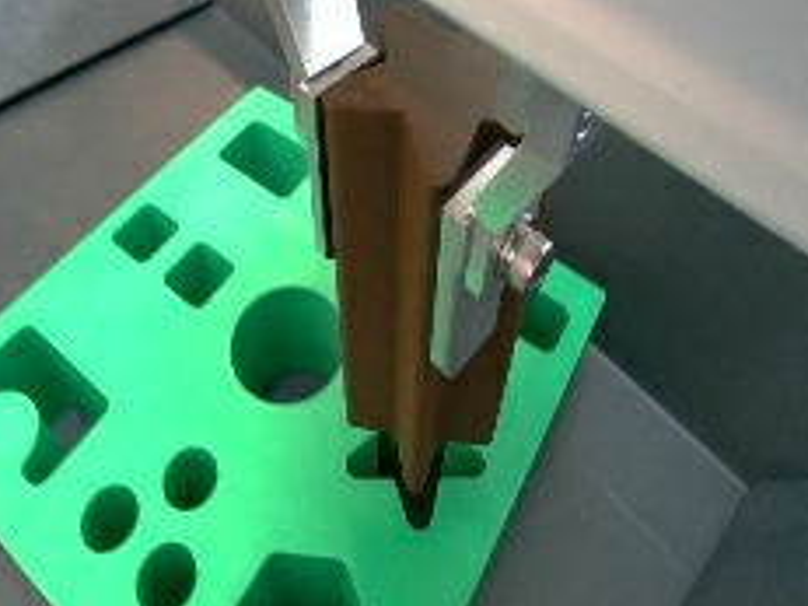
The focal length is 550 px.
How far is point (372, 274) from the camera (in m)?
0.149
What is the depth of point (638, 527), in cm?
26.7
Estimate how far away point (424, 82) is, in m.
0.129
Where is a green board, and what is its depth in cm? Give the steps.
Pixel: (134, 429)
Endpoints: (5, 314), (472, 590)
Size in the image = √((472 - 5)² + (590 - 314)²) = 542 px
True size ≈ 23.0 cm
Depth = focal length · true size / size in the image = 550 · 23.0 / 542 = 23.3 cm
